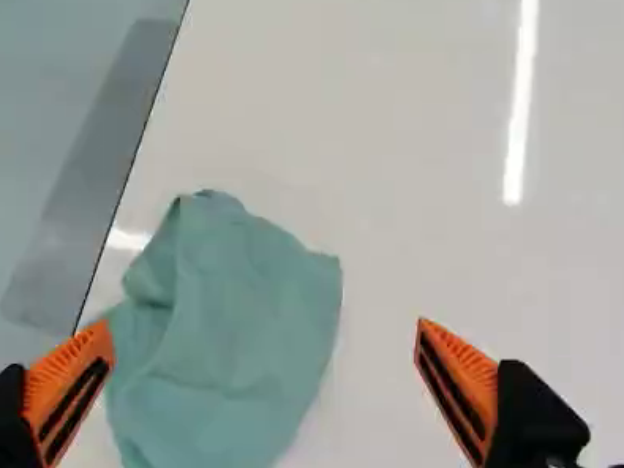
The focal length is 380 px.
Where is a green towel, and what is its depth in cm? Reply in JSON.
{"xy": [221, 326], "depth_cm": 27.3}
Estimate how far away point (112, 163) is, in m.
1.185
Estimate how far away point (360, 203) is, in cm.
35.9
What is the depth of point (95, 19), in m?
1.336
